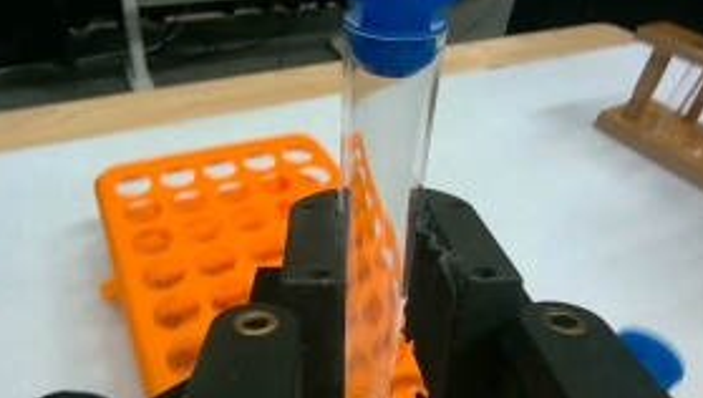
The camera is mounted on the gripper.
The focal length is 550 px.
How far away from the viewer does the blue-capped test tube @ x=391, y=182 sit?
The blue-capped test tube @ x=391, y=182 sits 7.5 centimetres from the camera.
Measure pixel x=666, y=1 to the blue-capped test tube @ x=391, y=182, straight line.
The blue-capped test tube @ x=391, y=182 lies at a distance from pixel x=666, y=1 of about 140.9 centimetres.
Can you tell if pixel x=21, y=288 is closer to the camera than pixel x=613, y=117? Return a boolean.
True
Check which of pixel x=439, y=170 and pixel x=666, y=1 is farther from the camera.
Comparing pixel x=439, y=170 with pixel x=666, y=1, the object at greater depth is pixel x=666, y=1.
